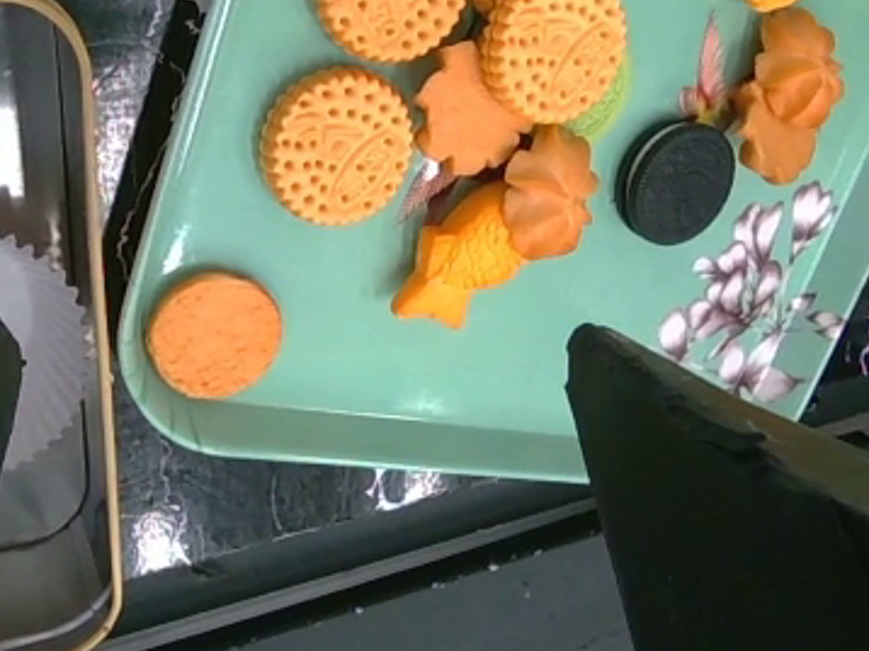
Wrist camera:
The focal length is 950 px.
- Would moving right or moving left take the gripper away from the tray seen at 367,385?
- left
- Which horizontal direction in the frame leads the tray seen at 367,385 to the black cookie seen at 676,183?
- right
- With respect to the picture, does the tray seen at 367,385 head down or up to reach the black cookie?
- up
